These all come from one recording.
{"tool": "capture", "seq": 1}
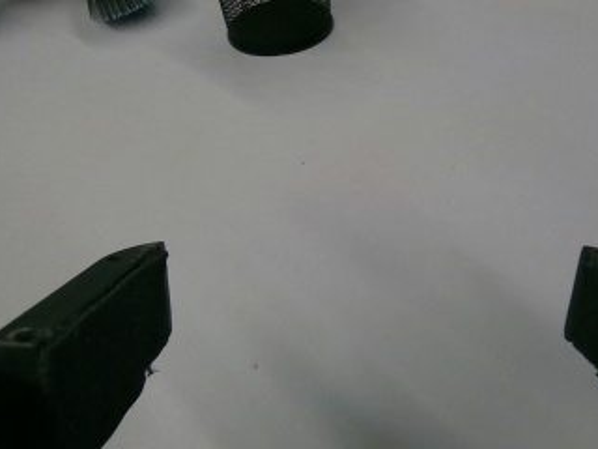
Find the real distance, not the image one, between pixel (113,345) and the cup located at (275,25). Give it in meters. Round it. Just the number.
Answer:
0.28
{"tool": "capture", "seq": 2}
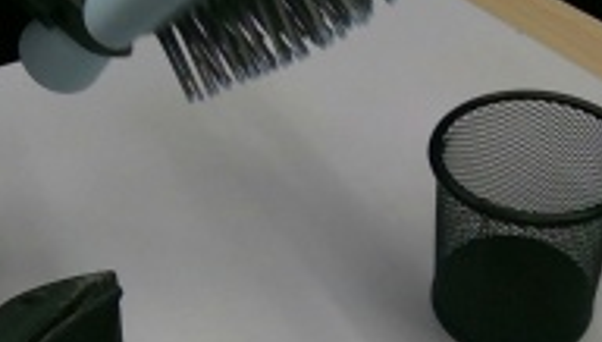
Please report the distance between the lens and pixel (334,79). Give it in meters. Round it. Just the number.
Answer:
0.52
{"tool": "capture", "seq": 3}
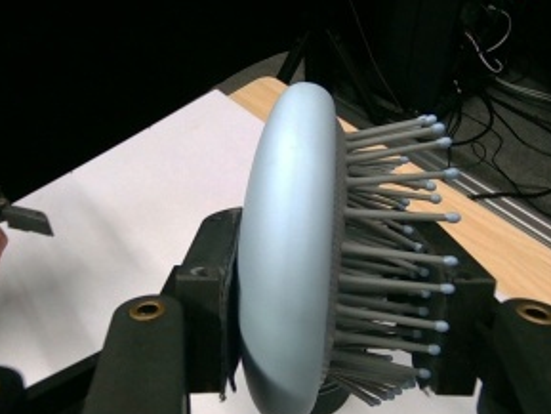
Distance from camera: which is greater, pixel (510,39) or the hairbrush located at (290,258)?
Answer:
pixel (510,39)
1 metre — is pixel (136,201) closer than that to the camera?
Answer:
yes
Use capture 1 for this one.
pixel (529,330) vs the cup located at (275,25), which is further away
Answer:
cup located at (275,25)
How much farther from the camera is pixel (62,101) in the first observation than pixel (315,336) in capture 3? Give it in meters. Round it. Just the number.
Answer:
0.23
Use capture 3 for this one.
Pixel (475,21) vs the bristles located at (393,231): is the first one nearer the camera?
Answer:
no
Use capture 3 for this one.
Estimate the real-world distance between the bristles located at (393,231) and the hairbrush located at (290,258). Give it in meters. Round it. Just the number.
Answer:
0.03
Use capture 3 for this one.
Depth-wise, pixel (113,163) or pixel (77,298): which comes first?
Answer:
pixel (77,298)
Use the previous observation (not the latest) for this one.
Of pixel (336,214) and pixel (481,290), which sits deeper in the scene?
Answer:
pixel (336,214)
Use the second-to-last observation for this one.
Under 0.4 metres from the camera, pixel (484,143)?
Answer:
yes
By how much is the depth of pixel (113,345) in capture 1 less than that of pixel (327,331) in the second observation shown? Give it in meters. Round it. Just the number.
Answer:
0.27
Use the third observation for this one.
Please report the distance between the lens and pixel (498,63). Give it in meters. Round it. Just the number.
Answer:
1.44
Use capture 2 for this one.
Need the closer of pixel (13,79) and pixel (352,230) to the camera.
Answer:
pixel (352,230)
